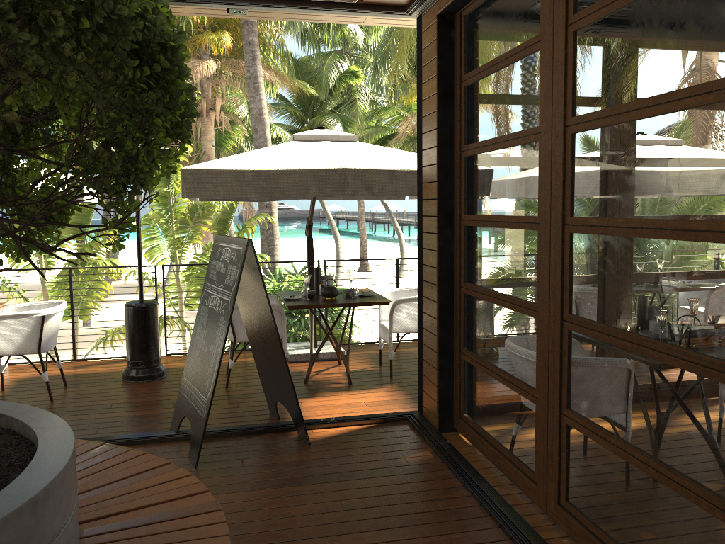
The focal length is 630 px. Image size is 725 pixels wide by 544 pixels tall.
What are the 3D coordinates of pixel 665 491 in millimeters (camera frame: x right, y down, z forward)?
(1117, 853, 2311)

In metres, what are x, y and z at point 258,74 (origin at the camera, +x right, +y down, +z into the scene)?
(-2.10, -3.73, 12.64)

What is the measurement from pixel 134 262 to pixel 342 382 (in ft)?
150

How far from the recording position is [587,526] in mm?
2809

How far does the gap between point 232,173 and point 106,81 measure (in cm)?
331

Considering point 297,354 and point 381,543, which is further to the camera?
point 297,354

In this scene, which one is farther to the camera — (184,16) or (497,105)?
(184,16)

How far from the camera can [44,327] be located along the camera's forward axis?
517 centimetres

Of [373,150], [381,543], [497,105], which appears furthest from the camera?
[373,150]

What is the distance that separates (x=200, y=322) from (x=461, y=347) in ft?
5.96

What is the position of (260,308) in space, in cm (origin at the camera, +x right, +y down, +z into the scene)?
(-68, 32, 419)

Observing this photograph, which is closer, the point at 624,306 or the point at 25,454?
the point at 25,454

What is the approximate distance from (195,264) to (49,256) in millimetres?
6625

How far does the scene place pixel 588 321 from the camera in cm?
276

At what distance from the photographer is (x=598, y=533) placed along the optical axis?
107 inches

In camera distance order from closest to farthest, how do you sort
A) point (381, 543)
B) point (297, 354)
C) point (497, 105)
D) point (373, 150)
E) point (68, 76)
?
point (68, 76), point (381, 543), point (497, 105), point (373, 150), point (297, 354)

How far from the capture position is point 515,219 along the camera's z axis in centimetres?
341

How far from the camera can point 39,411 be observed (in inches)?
90.3

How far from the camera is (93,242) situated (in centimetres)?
1041

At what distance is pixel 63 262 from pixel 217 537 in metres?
52.0

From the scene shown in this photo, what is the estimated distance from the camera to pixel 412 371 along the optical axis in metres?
6.04

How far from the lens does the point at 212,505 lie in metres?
2.24

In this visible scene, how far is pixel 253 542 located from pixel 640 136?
8.11 feet
